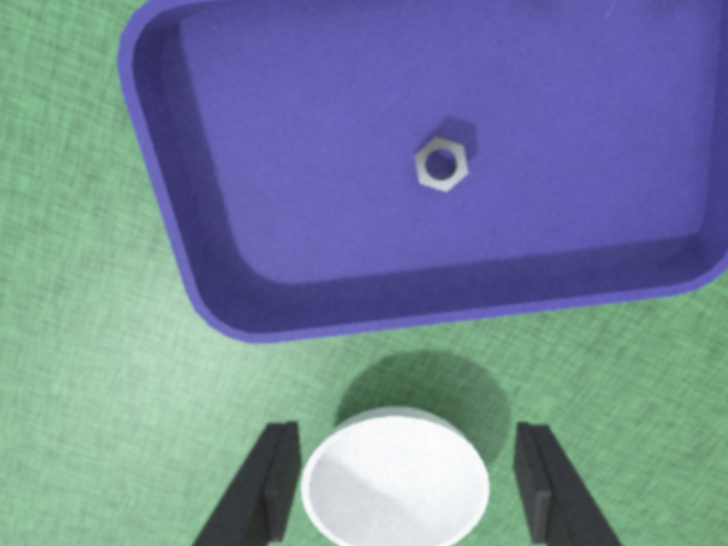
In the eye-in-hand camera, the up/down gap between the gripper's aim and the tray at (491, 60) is 6.6 cm up.
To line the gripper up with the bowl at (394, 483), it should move 0.6 cm to the left and 14.6 cm down.
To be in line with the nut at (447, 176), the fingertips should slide 1.6 cm to the right.
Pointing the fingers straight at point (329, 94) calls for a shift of 3.1 cm to the left and 5.3 cm up.
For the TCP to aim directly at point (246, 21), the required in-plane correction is 6.0 cm to the left and 7.9 cm up.
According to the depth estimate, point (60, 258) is 21.2 cm from the camera.
